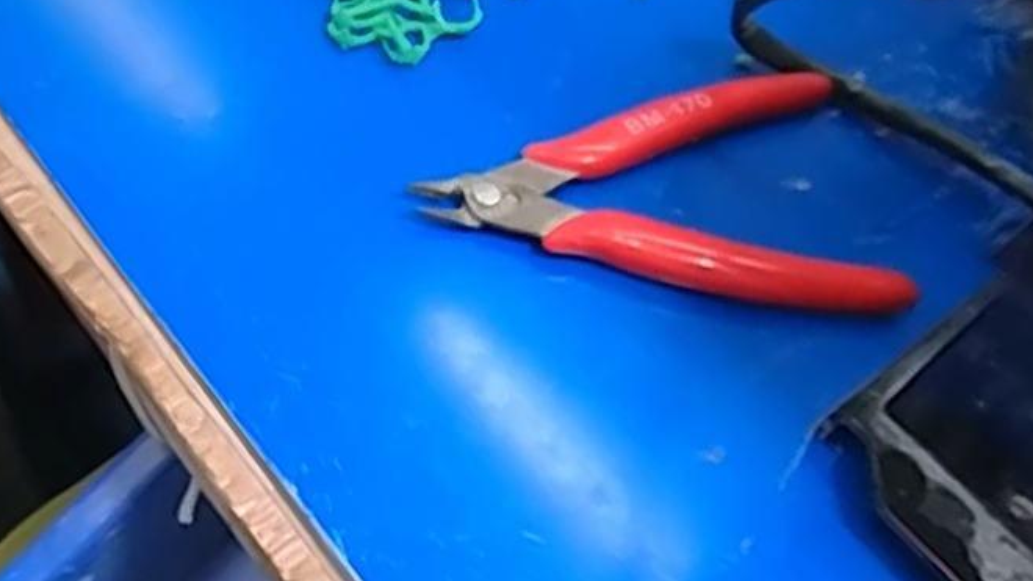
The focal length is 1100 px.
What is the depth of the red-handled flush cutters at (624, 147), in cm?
28.7
